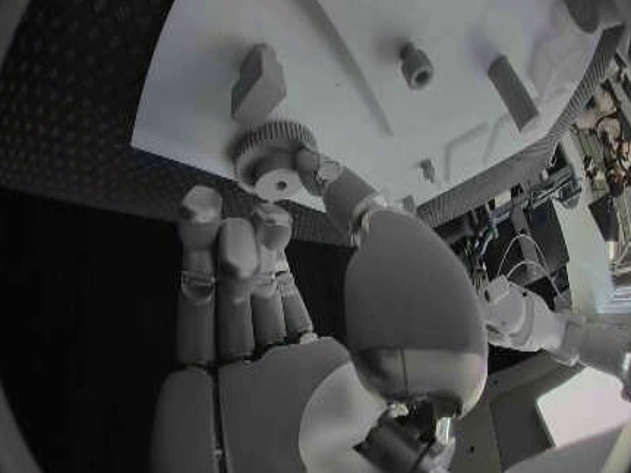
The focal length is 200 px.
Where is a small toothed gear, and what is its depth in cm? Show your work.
Position in the image: (264, 157)
Edges: (257, 195), (286, 120)
Span in pixels = √((286 - 257)² + (195 - 120)²) = 80 px
Real span ≈ 4.8 cm
Distance = focal length · real span / span in pixels = 200 · 4.8 / 80 = 12.0 cm
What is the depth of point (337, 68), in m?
0.09
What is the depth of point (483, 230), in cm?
97.2
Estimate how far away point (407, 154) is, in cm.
17.9
